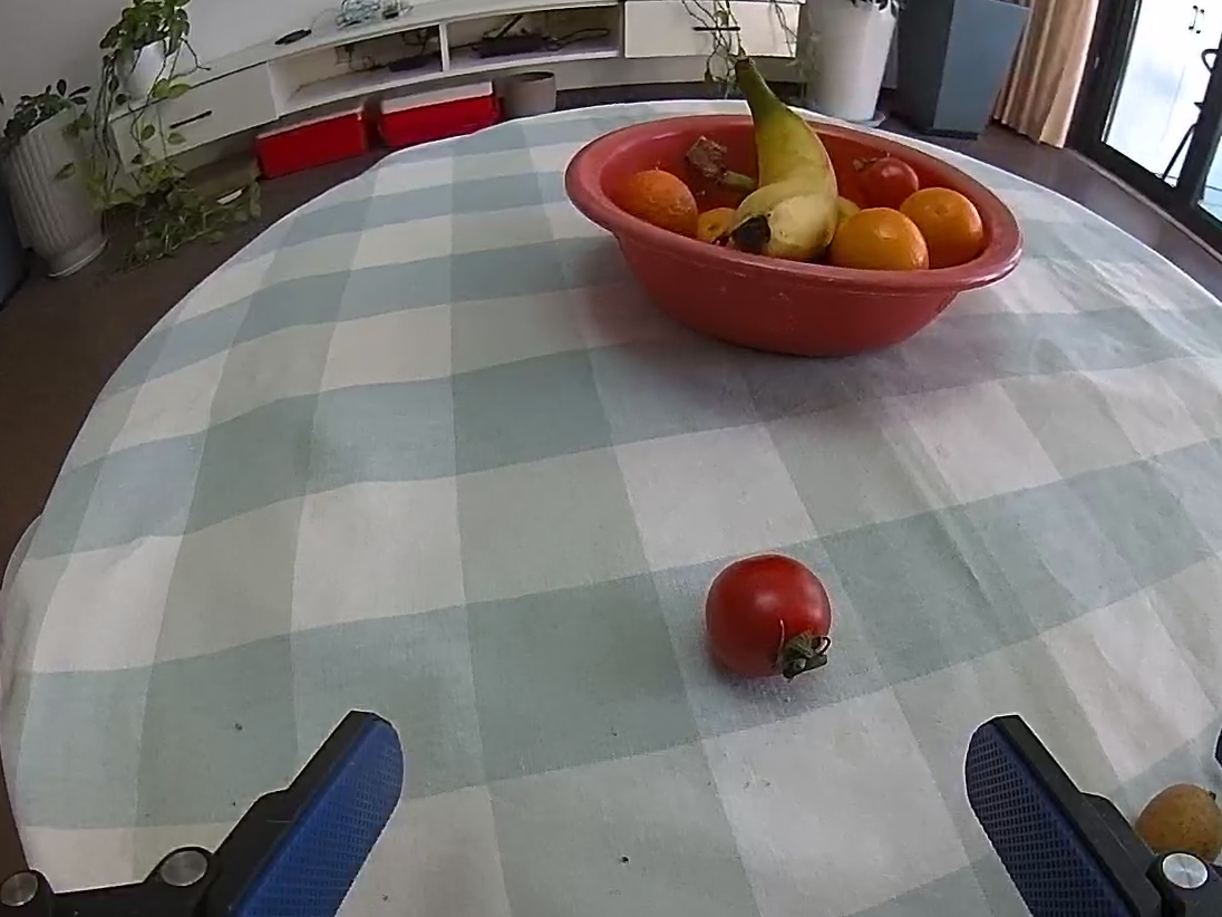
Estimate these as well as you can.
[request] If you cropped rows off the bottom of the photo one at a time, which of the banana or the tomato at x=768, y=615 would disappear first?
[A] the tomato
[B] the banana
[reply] [A] the tomato
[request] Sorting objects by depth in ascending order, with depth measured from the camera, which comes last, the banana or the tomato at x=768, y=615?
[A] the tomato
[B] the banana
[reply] [B] the banana
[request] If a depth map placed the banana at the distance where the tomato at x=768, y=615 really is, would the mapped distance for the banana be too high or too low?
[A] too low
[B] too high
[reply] [A] too low
